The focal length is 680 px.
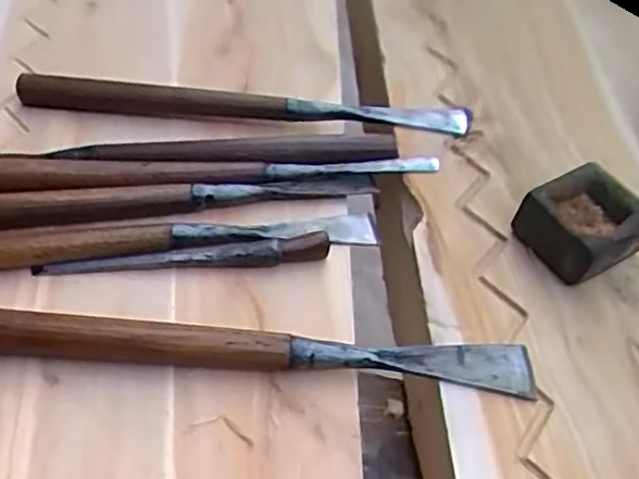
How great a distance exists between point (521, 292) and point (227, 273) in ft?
0.471

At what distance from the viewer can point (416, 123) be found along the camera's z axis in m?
0.409

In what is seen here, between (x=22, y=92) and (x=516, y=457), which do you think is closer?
(x=516, y=457)

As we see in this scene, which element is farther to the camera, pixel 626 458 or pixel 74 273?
pixel 74 273

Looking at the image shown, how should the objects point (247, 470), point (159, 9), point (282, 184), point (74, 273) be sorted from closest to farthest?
point (247, 470)
point (74, 273)
point (282, 184)
point (159, 9)

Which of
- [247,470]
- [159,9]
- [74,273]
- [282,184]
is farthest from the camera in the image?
[159,9]

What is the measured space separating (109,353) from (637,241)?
255 mm

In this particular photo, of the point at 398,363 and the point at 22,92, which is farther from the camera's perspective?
the point at 22,92

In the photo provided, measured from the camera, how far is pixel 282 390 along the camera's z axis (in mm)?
300

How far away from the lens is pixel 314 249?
343mm

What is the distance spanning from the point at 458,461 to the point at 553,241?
0.121 meters

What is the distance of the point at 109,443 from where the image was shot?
0.900ft

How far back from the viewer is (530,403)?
0.301 m

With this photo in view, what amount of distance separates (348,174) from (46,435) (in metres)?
0.205

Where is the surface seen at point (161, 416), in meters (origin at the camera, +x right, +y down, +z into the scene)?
(-0.067, 0.076, 0.284)

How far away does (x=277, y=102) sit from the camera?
0.398m

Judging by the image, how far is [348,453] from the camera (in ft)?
0.933

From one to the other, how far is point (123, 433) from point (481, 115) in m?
0.270

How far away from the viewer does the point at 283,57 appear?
0.466 metres

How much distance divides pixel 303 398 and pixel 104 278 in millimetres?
114

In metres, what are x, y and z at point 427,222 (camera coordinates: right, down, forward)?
(0.056, -0.009, 0.359)

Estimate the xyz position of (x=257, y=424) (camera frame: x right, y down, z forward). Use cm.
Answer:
(-2.7, 7.9, 28.9)

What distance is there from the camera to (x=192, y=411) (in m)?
0.288
